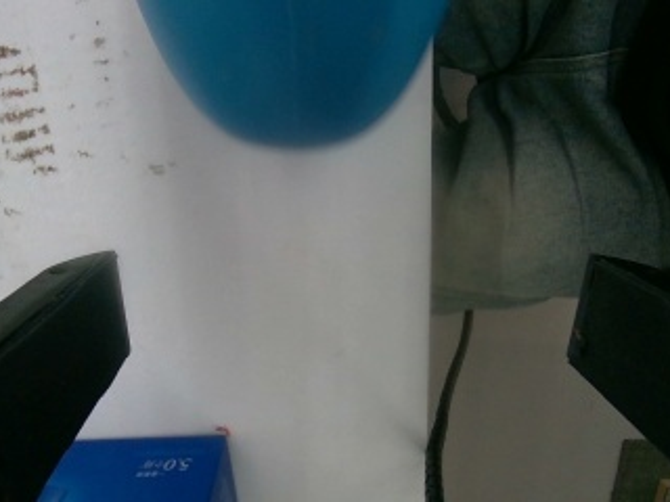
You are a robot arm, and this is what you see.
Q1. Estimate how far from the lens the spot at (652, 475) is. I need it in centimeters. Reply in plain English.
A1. 109.6cm, roughly.

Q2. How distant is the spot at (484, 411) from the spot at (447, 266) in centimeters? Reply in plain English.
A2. Best guess: 75.1cm.

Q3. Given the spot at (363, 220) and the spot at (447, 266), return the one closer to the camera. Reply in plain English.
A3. The spot at (363, 220) is in front.

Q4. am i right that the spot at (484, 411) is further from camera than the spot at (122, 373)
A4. Yep

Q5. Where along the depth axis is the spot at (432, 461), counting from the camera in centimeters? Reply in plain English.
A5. Roughly 32.8cm from the viewpoint.

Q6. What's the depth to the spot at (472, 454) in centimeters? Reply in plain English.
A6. The depth is 105.9cm.

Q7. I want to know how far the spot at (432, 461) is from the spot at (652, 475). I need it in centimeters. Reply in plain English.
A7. It's about 107.8cm.

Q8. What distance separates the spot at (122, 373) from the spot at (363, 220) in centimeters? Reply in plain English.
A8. Best guess: 19.1cm.

